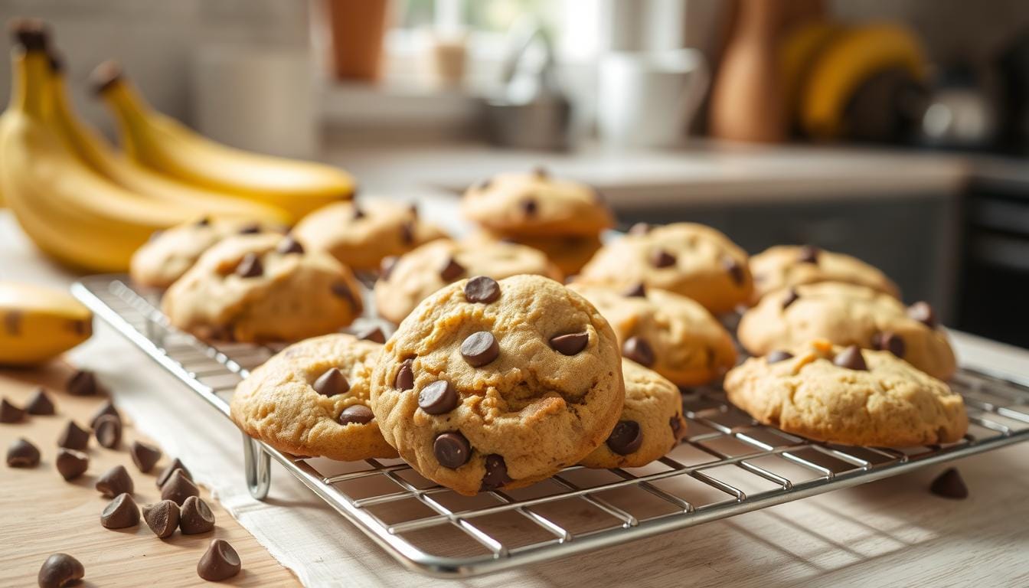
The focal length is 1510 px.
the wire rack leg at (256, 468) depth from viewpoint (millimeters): 472
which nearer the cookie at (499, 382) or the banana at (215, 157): cookie
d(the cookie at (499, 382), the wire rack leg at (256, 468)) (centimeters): 9.2
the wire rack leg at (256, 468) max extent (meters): 0.021
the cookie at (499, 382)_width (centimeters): 7.1
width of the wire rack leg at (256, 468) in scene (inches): 0.3
